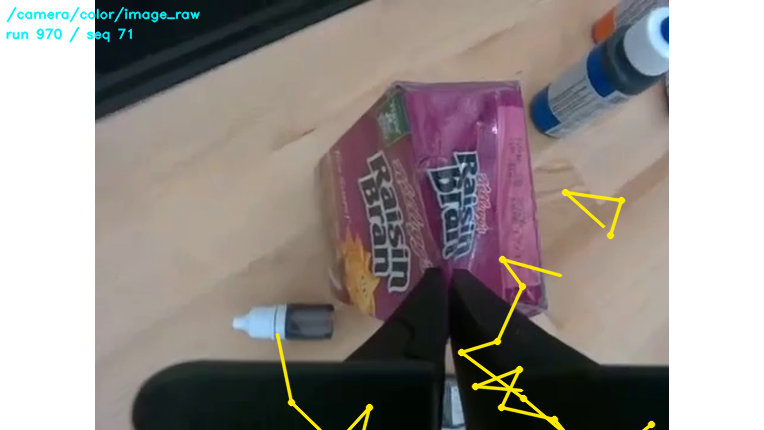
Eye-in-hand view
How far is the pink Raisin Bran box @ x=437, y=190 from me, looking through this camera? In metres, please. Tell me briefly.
It's about 0.108 m away.
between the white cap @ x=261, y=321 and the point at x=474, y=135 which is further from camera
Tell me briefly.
The white cap @ x=261, y=321, I'd say.
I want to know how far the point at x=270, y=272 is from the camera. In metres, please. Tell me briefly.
Looks like 0.214 m.
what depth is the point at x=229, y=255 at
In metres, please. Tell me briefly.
Its depth is about 0.212 m.
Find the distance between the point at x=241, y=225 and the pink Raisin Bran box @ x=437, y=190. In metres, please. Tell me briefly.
Looks like 0.142 m.
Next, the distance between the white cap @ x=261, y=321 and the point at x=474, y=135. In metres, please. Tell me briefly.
0.141 m
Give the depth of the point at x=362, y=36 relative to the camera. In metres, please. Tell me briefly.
Maybe 0.244 m.
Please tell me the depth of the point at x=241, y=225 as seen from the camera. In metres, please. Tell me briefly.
Maybe 0.216 m.
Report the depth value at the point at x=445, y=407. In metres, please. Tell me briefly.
Maybe 0.200 m.
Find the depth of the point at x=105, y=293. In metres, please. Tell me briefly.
The camera is 0.201 m from the point at x=105, y=293.
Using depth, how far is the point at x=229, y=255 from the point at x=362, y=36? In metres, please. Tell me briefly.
Around 0.153 m.
